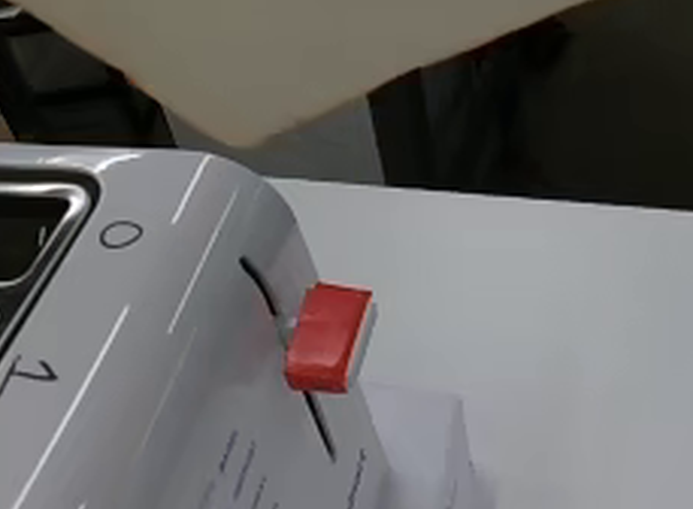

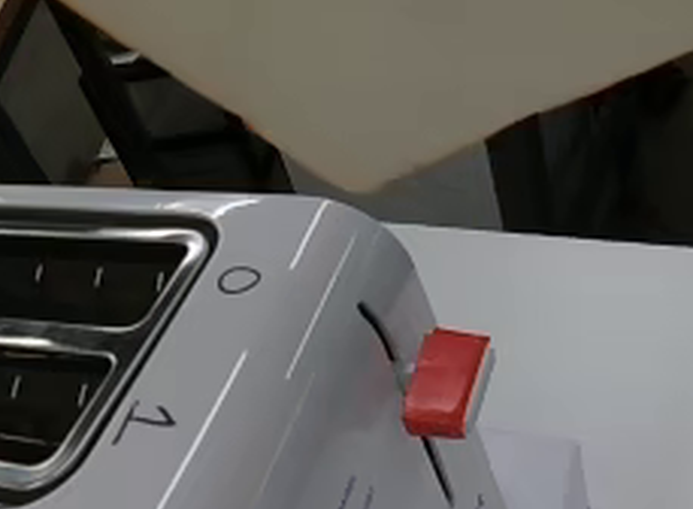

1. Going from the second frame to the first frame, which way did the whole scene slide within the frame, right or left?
left
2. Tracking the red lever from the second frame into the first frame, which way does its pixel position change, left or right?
left
